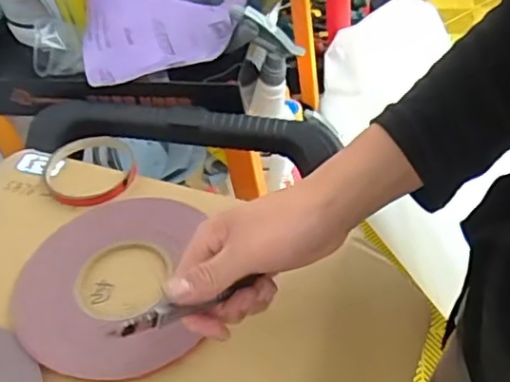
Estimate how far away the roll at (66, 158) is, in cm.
59.8
